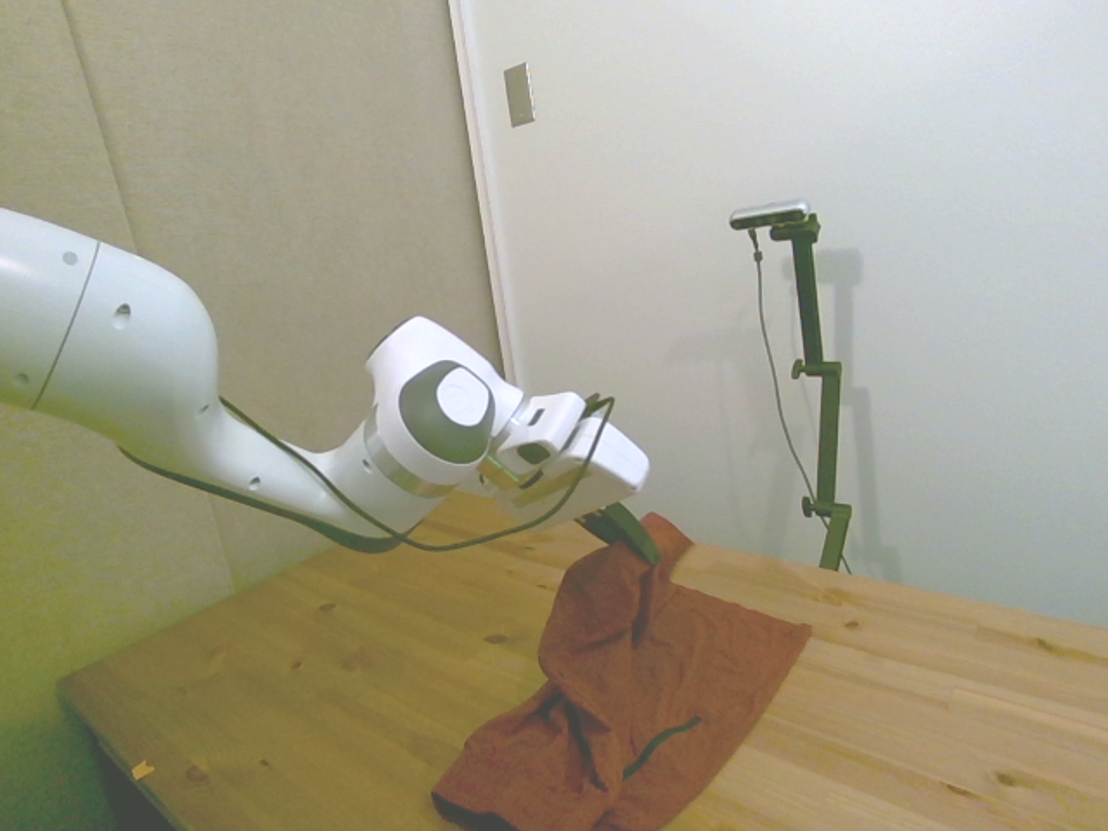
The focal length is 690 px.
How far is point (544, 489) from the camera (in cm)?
68.0
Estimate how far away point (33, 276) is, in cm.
36.5
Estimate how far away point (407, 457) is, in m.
0.53
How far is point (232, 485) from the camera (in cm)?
51.5
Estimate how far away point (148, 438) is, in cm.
43.9
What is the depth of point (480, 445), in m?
0.55
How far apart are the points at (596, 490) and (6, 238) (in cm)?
45.8
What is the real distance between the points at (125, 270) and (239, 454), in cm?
16.7
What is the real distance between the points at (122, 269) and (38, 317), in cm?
5.2
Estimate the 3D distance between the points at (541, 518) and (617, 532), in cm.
8.4
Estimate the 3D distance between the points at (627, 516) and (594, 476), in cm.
9.0
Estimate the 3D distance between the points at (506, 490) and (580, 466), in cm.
11.9
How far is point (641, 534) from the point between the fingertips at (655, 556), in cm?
3.5
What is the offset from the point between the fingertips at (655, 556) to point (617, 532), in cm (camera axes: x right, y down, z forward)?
-4.2, -2.9, -2.4
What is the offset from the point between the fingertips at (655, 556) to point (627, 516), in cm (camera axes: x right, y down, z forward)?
-3.1, -4.5, -2.3
